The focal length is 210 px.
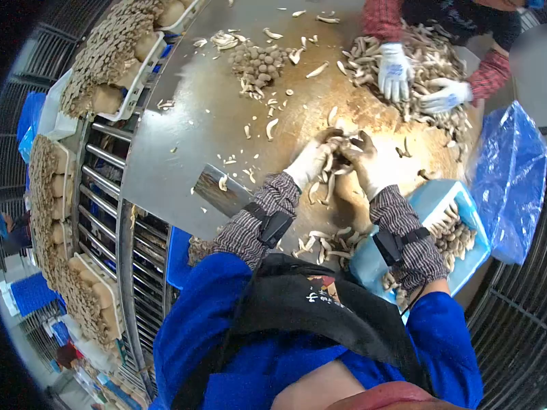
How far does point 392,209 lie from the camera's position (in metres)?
0.368

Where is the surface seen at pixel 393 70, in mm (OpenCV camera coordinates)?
(317, -380, 420)

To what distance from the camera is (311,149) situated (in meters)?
0.446

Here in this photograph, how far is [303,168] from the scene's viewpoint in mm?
444

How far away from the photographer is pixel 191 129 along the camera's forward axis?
631 millimetres

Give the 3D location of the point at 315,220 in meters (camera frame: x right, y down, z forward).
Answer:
(0.125, 0.048, 0.612)

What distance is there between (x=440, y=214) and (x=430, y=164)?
0.196 metres

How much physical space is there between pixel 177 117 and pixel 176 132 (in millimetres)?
55

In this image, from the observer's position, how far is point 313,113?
0.581 m

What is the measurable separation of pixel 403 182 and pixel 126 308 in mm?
1466

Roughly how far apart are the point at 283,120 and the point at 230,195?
0.909ft

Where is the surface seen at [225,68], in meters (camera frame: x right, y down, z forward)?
(-0.179, -0.463, 0.595)

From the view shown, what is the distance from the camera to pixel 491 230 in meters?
0.393

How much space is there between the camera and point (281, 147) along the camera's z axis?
0.601 metres

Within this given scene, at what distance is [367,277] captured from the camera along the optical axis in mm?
482

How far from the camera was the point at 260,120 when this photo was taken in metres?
0.599
